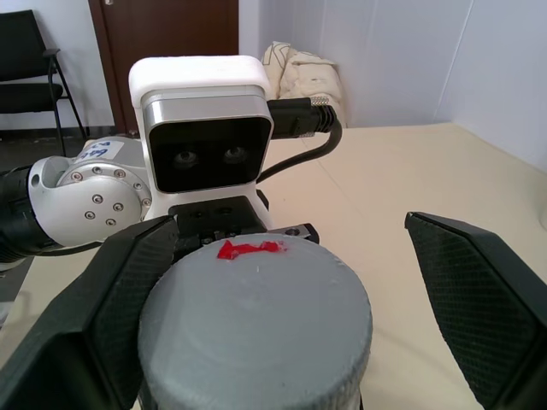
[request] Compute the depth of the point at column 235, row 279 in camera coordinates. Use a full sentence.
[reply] In this image, the depth of the point at column 235, row 279 is roughly 7.8cm.
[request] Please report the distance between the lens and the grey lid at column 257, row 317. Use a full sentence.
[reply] The grey lid at column 257, row 317 appears at a camera distance of 6.9cm.
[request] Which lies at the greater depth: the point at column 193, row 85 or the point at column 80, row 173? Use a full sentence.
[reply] Of the point at column 193, row 85 and the point at column 80, row 173, the camera is farther from the point at column 80, row 173.
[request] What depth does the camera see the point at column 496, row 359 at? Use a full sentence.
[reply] Measured from the camera, the point at column 496, row 359 is 6.4cm away.
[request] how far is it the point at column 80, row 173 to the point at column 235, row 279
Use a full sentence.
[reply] The point at column 80, row 173 and the point at column 235, row 279 are 15.0cm apart.
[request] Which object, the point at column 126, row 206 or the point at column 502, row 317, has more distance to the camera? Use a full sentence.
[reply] Ranking the point at column 126, row 206 and the point at column 502, row 317 by depth, the farther comes out as the point at column 126, row 206.
